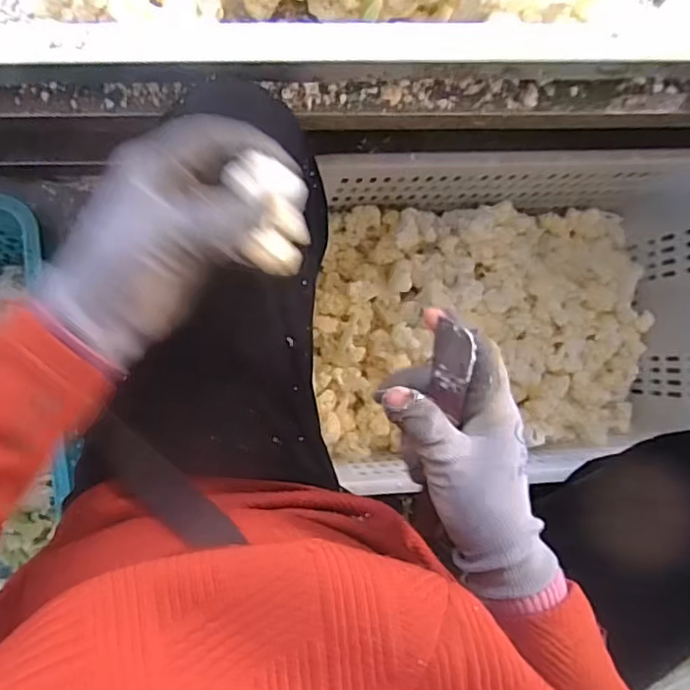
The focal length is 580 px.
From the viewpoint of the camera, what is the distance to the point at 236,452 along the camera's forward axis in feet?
1.421

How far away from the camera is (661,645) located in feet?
1.775

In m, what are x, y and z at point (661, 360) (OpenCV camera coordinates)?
(0.424, 0.023, 0.829)

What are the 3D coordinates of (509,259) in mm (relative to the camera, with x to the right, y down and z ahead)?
(211, -110, 789)

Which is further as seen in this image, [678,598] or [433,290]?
[433,290]

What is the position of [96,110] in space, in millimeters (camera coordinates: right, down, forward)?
(-204, -190, 461)

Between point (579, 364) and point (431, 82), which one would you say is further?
point (579, 364)

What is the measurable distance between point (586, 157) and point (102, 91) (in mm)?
519

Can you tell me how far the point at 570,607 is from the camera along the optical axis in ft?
1.138

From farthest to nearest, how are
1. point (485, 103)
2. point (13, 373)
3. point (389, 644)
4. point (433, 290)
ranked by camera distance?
point (433, 290), point (485, 103), point (13, 373), point (389, 644)

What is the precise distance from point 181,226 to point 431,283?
1.580ft

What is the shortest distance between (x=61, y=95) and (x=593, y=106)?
0.452 meters

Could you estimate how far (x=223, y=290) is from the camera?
1.405 ft

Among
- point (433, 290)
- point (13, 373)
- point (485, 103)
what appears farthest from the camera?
point (433, 290)

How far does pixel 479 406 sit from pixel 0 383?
268 millimetres

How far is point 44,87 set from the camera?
45.3 cm

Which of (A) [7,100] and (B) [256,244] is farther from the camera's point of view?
(A) [7,100]

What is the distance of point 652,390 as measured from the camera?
0.847 metres

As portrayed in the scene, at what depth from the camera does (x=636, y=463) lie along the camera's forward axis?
578 mm

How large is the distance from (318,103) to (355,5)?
0.074 metres

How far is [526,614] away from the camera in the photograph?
1.093ft

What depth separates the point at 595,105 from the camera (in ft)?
1.764

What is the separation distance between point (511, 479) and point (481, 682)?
13.9 centimetres
